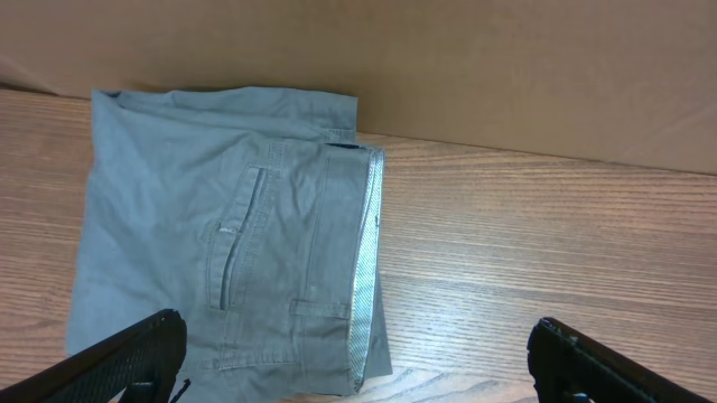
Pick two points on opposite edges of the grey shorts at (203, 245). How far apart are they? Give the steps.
True span ≈ 25.3 cm
Opposite edges: (79, 249), (378, 241)
Span in the image = √((378 - 79)² + (249 - 241)²) = 299 px
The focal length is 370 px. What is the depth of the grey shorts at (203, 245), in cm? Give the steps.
Depth = focal length · true span / span in the image = 370 · 25.3 / 299 = 31.3 cm
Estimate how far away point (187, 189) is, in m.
0.328
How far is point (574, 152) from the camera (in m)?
0.419
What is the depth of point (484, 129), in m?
0.394
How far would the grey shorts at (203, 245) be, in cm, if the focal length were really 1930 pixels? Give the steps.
Depth = focal length · true span / span in the image = 1930 · 25.3 / 299 = 163.3 cm
